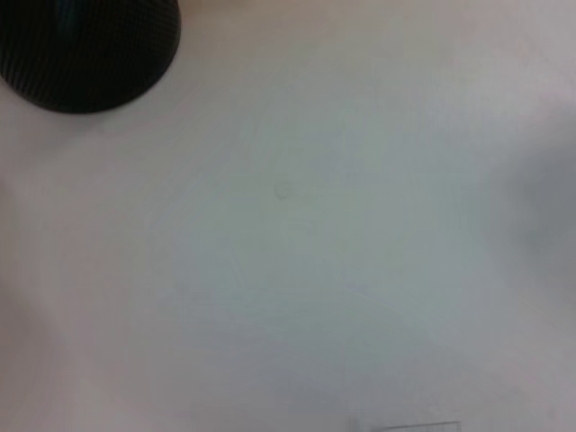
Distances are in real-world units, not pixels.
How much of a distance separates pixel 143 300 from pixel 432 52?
0.155 m

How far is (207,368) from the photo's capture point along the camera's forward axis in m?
0.197

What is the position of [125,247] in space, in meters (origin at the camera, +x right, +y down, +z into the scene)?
(-0.059, 0.011, 0.208)

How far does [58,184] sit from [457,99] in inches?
6.45

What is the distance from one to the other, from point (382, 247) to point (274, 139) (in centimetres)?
6.1

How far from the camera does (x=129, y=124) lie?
221 millimetres

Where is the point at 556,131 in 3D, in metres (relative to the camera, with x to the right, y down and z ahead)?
(0.112, -0.035, 0.225)

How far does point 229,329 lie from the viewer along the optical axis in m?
0.201

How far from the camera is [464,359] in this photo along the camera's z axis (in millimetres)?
200

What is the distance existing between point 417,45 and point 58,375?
192 mm

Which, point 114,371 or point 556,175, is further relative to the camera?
point 556,175

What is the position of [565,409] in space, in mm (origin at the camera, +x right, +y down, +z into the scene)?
(101, 68, 196)

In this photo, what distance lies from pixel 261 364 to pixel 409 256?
0.225 ft

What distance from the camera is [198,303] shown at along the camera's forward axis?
20.3 cm

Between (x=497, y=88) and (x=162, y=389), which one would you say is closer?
(x=162, y=389)

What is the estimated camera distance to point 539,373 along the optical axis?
7.85 inches

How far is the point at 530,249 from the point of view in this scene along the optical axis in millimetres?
212

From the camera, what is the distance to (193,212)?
21.2 centimetres

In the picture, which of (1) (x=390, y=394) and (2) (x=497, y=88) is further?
(2) (x=497, y=88)

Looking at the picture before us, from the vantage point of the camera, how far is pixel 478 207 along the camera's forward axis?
0.216 m

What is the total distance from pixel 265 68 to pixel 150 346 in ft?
0.394
